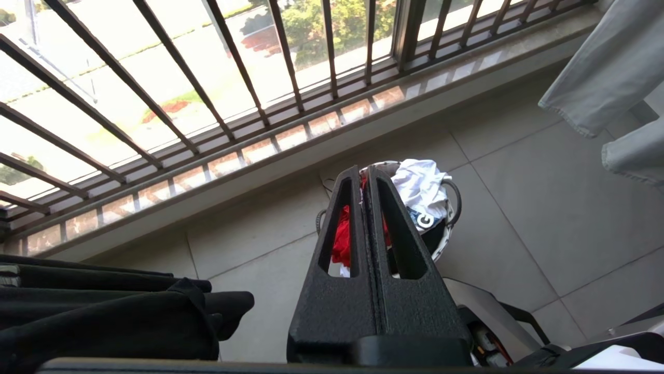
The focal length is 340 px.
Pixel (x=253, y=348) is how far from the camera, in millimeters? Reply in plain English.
Looking through the camera, pixel (x=253, y=348) is about 1292 millimeters away.

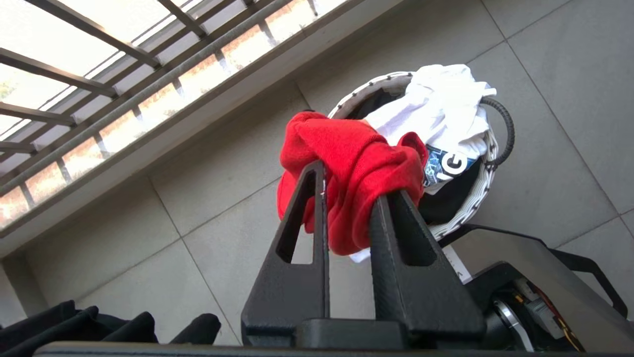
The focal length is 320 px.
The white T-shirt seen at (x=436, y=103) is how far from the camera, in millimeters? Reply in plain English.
Looking through the camera, the white T-shirt seen at (x=436, y=103) is about 665 millimeters away.

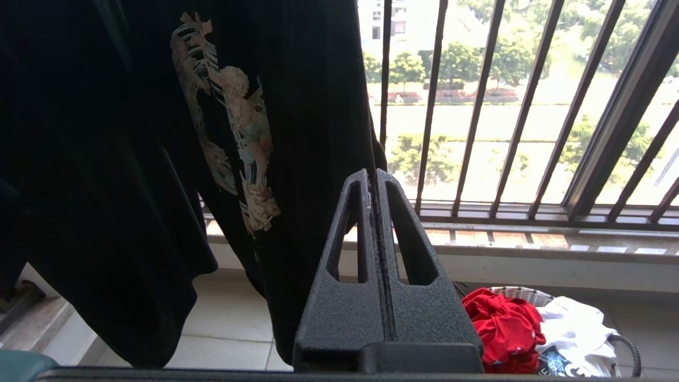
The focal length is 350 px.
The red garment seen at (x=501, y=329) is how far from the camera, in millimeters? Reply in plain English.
Looking through the camera, the red garment seen at (x=501, y=329) is about 781 millimeters away.

